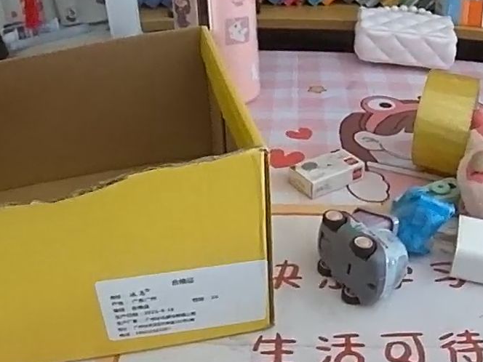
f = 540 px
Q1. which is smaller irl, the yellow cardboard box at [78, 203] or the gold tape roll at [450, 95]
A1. The gold tape roll

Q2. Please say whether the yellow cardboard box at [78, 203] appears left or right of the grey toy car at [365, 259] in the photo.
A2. Left

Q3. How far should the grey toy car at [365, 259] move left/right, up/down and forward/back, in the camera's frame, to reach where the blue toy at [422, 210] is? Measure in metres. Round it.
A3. Right 0.05 m / up 0.03 m / forward 0.04 m

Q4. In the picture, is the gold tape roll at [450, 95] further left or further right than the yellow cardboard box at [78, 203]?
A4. Right

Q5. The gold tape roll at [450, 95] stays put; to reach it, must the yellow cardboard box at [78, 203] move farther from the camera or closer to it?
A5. Farther

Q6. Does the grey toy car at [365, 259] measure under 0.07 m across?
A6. Yes

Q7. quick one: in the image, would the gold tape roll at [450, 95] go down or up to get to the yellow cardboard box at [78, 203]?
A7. Down

